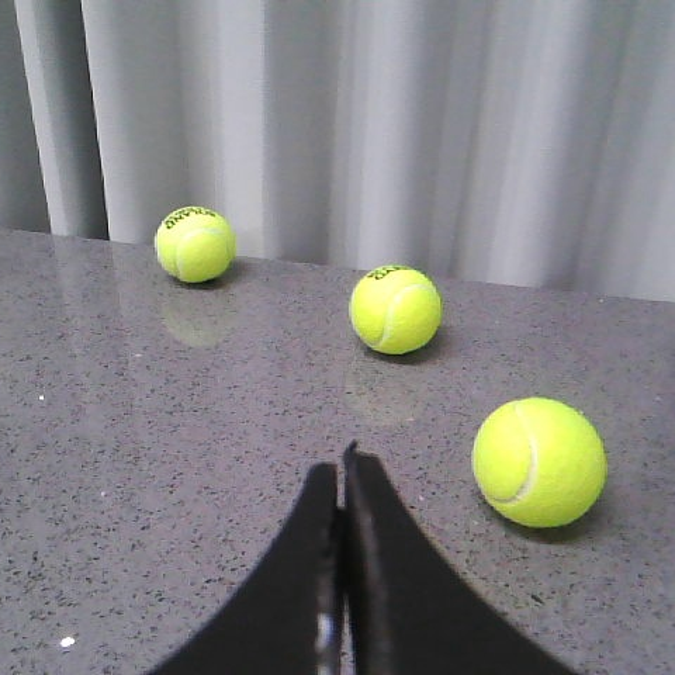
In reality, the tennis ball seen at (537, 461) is 6.7 centimeters wide.
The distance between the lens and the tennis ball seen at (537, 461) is 34.4 centimeters.
